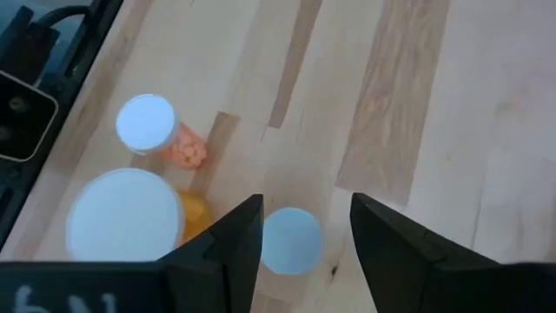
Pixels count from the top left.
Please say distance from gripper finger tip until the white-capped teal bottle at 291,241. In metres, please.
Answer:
approximately 0.016 m
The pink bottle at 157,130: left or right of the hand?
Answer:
left
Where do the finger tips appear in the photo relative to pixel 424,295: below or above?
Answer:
above
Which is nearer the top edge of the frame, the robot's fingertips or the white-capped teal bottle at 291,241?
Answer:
the robot's fingertips
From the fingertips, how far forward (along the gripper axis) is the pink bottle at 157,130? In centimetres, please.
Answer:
approximately 2.4 cm
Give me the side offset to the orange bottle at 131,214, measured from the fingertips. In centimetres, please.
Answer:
left: 7.0 cm
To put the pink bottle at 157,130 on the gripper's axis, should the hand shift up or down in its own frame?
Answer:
up
